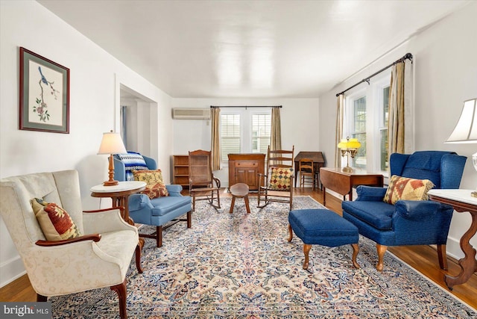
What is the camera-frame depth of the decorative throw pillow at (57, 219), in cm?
130.1
